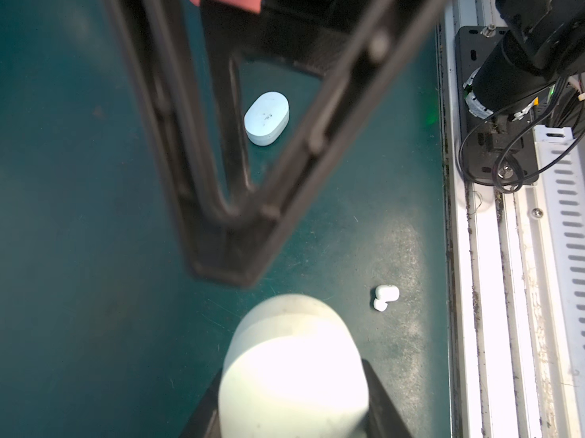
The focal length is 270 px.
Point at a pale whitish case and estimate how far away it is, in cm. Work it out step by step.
Pixel: (268, 118)
Opposite edges: (251, 106), (283, 130)
Size in pixels = sqrt((283 - 251)**2 + (130 - 106)**2) = 40 px
True size ~ 4.6 cm
Depth = focal length * true size / size in pixels = 270 * 4.6 / 40 = 31.1 cm
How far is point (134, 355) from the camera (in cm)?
25.8
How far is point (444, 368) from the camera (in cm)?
24.2
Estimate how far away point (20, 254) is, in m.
0.294
